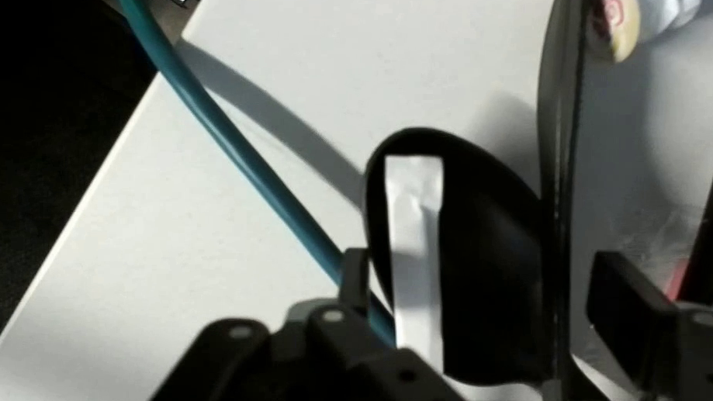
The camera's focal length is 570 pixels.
1. For this image, determine the depth of the spot at (x=274, y=80).
[1] 94 millimeters
[2] 195 millimeters
[2]
2. For this image, determine the depth of the white wrapped straw at (x=416, y=250).
[1] 27 millimeters
[2] 48 millimeters
[3] 85 millimeters
[4] 152 millimeters
[4]
3. For this image, determine the depth of the black knife at (x=557, y=172).
[1] 280 millimeters
[2] 169 millimeters
[2]
4. For this image, determine the depth of the spot at (x=92, y=364).
[1] 2303 millimeters
[2] 1057 millimeters
[3] 485 millimeters
[4] 223 millimeters
[4]
5. For this image, determine the depth of the spot at (x=333, y=286).
[1] 119 millimeters
[2] 67 millimeters
[3] 377 millimeters
[4] 212 millimeters
[4]
6. For this image, determine the depth of the spot at (x=339, y=105).
[1] 108 millimeters
[2] 638 millimeters
[3] 353 millimeters
[4] 196 millimeters
[4]
